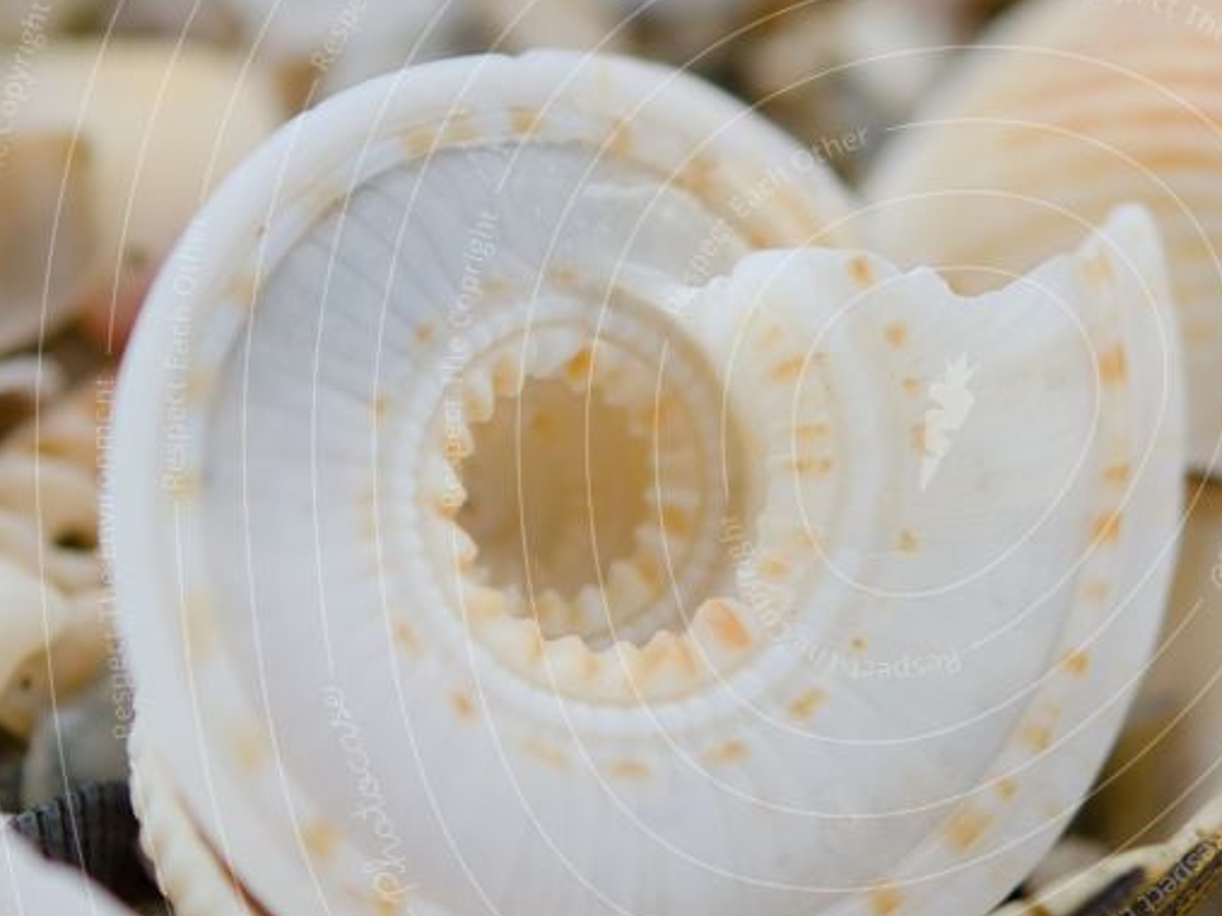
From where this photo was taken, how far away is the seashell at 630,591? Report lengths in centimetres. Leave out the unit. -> 7.5
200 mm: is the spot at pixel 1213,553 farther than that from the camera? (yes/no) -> no
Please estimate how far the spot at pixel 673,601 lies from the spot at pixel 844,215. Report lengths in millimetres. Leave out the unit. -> 11
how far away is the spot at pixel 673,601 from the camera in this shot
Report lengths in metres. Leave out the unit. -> 0.076
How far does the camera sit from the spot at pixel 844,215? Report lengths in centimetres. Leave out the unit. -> 7.6
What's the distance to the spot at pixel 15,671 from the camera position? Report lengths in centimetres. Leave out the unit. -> 7.6
